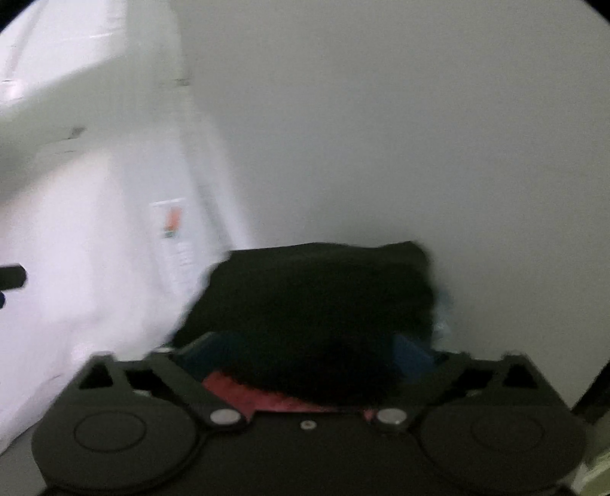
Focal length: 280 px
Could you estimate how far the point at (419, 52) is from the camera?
It's about 17.5 centimeters away.
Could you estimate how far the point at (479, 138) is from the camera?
It's about 18.2 centimeters away.
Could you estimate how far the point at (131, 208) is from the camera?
It's about 38.0 centimeters away.
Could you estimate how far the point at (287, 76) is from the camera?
It's about 27.7 centimeters away.
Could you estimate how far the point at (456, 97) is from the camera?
It's about 17.8 centimeters away.
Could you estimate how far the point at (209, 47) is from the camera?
It's about 32.0 centimeters away.
